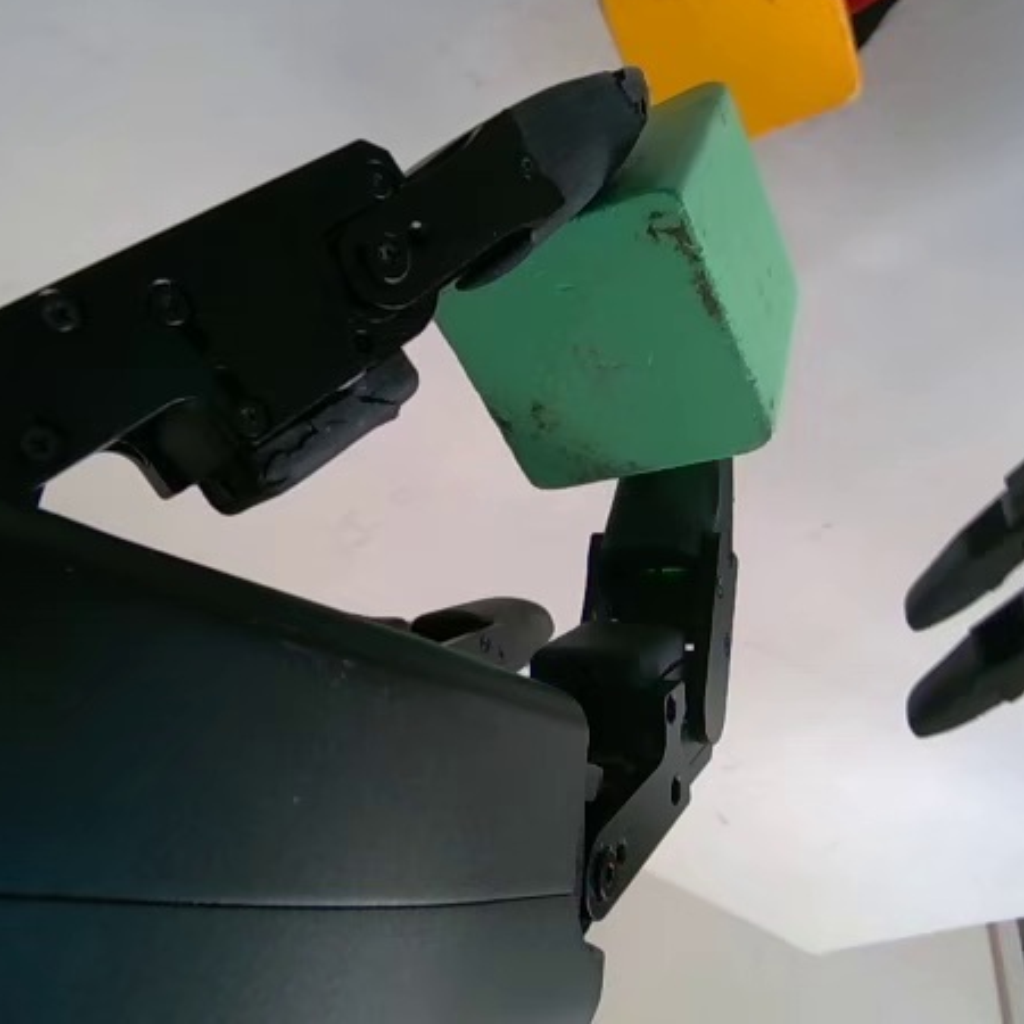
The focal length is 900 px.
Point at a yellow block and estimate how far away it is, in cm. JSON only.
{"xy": [738, 10], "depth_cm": 19.8}
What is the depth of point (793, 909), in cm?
80.6
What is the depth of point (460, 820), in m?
0.08
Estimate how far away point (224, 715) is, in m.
0.06
